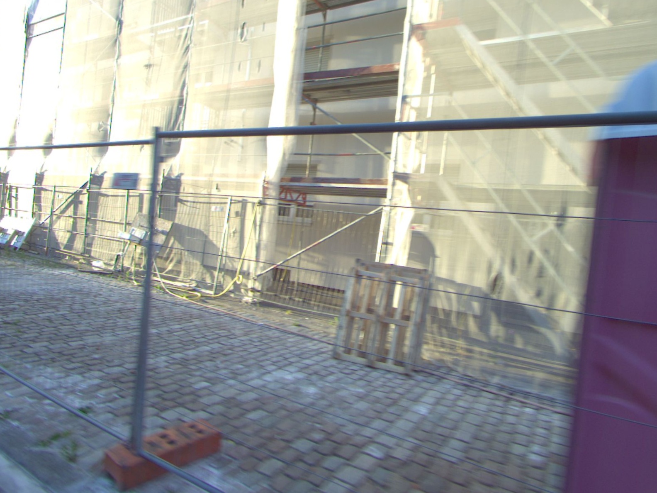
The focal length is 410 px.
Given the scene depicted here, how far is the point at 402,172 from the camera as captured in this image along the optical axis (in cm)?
580

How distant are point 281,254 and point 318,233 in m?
1.19

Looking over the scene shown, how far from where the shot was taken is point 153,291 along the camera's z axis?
28.1ft

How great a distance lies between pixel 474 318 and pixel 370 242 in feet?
8.41

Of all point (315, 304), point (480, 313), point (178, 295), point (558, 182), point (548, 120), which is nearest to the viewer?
point (548, 120)

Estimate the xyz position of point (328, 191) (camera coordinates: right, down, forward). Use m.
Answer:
(0.00, -1.05, 8.13)

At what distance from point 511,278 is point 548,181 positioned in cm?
301

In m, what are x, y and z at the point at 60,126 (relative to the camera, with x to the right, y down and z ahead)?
(-8.36, -3.59, 12.83)

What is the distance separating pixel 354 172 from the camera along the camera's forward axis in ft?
29.9

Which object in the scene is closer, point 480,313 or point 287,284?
point 480,313

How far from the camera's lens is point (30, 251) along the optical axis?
12.8m

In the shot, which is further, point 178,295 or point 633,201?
point 178,295

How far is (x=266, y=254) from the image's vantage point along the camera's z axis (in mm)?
8215

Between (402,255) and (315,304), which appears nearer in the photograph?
(402,255)

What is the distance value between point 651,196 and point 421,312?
3877 millimetres

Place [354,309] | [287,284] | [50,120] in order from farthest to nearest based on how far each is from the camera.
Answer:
[50,120]
[287,284]
[354,309]

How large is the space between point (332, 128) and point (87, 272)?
10155 millimetres

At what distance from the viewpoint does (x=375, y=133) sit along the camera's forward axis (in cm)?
167

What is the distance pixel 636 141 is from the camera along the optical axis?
144 cm

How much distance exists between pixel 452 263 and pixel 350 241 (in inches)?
88.9

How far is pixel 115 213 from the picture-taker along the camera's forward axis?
535 inches

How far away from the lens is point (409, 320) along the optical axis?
5.31m

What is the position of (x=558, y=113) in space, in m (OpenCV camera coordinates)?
(0.66, -0.37, 1.19)
